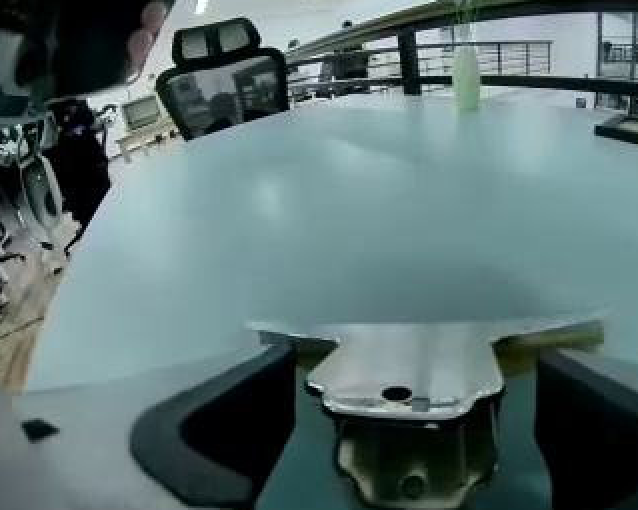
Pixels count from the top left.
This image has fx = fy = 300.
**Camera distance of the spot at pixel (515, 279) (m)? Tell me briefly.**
Somewhere near 0.136 m.

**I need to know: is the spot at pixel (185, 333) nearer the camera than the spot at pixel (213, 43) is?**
Yes.

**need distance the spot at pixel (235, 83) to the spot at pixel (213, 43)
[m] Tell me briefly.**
I get 0.195 m.

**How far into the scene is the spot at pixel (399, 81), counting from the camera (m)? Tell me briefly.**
0.941 m, roughly.

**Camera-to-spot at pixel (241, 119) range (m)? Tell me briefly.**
Roughly 1.186 m from the viewpoint.

